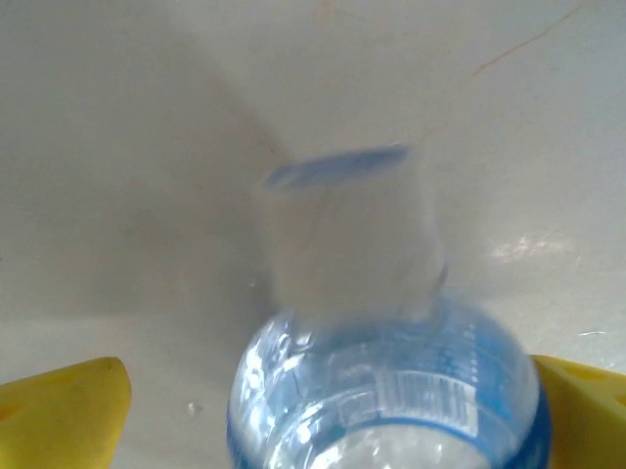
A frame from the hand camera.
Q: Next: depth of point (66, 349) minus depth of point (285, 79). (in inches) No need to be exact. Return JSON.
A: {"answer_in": 1}
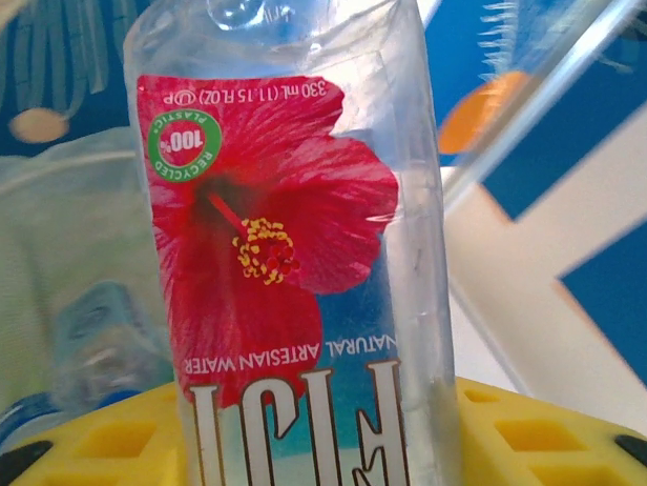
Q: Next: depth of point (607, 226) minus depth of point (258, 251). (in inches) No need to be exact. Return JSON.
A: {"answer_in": 20}
